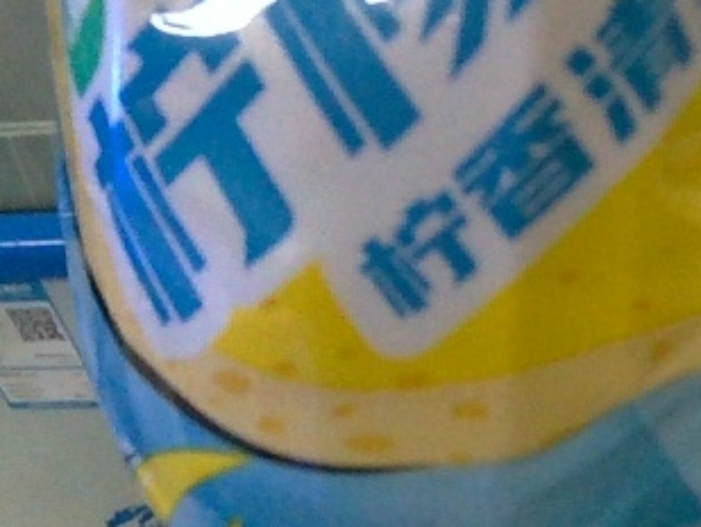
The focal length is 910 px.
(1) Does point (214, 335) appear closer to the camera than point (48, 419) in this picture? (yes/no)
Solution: Yes
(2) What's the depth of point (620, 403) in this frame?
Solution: 6.9 centimetres
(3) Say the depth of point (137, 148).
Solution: 7.1 centimetres
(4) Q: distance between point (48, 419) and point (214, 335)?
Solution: 57.7 centimetres
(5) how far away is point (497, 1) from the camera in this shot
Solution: 6.1 centimetres
